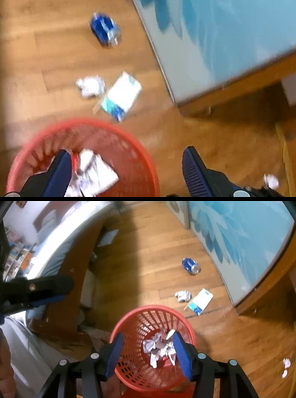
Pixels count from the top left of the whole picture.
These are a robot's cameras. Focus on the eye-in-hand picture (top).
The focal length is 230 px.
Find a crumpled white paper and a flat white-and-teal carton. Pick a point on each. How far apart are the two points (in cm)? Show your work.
Crumpled white paper: at (90, 86), depth ≈ 66.1 cm
Flat white-and-teal carton: at (120, 96), depth ≈ 71.5 cm
Difference in the image plane ≈ 9.1 cm
Depth difference = 71.5 − 66.1 = 5.4 cm
Distance = √(difference in the image plane² + depth difference²) = √(9.1² + 5.4²) = 10.6 cm
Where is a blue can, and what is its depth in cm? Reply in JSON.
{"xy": [105, 29], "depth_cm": 70.8}
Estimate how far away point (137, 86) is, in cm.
75.0
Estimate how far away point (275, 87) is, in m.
1.01
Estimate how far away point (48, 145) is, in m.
0.46
